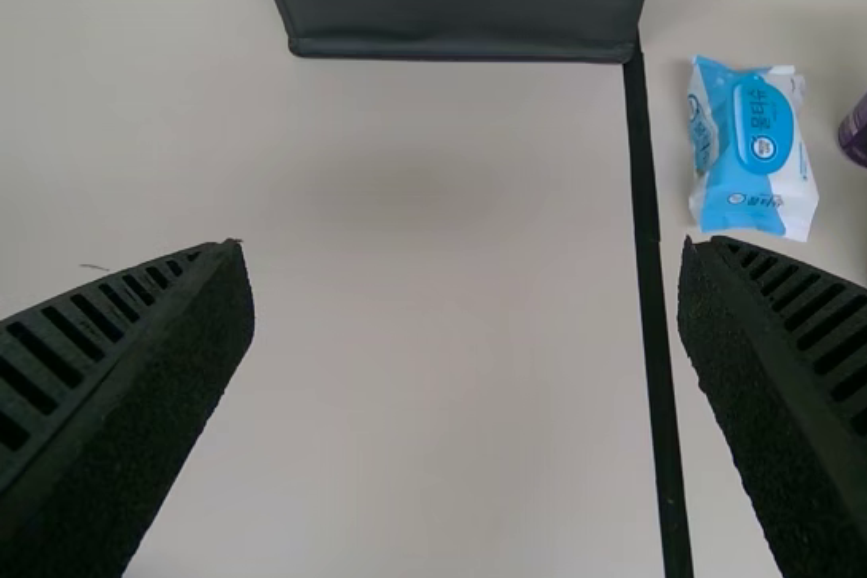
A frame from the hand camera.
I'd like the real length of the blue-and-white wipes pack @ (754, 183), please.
12.1 cm.
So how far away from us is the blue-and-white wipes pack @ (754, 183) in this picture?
44.1 cm.
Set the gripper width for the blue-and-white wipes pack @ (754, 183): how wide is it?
7.9 cm.
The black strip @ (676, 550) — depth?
38.5 cm.
